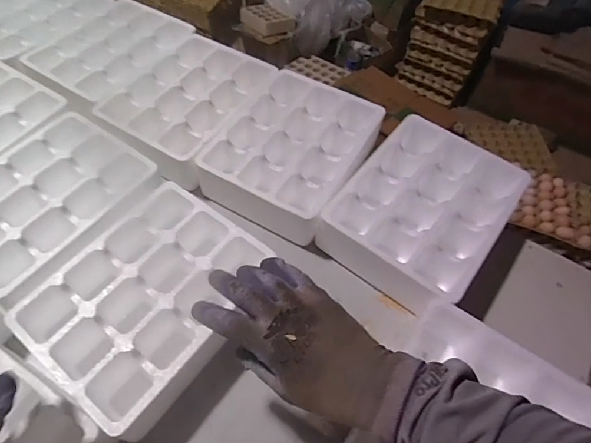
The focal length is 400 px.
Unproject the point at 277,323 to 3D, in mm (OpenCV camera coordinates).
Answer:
(-14, 77, 302)

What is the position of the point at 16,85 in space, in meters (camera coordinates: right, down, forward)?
(-0.430, -0.210, 0.596)

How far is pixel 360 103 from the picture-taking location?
628 millimetres

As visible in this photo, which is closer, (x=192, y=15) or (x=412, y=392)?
(x=412, y=392)

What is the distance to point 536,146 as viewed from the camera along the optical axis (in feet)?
5.688

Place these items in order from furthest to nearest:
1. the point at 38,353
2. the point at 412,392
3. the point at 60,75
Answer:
the point at 60,75 → the point at 38,353 → the point at 412,392

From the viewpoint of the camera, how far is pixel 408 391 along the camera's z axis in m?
0.268

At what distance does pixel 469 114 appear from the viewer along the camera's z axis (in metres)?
1.848

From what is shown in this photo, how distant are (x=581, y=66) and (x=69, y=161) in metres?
1.964

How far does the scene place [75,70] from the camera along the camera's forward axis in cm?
62.3

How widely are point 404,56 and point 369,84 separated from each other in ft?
1.185

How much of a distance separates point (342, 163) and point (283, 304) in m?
0.302

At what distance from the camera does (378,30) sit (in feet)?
6.708

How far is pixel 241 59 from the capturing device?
0.674 meters

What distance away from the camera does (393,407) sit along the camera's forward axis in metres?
0.264

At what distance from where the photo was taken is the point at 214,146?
55.5 centimetres

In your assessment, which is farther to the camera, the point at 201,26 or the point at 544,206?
the point at 201,26

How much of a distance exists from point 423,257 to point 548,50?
1738mm

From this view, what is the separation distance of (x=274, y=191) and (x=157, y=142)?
181mm

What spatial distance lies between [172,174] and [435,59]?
170.3cm

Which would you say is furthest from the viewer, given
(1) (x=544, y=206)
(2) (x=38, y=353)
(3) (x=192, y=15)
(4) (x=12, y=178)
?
(3) (x=192, y=15)

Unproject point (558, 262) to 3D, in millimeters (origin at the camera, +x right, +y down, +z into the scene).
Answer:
(354, 56, 568)

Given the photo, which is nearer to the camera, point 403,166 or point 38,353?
point 38,353
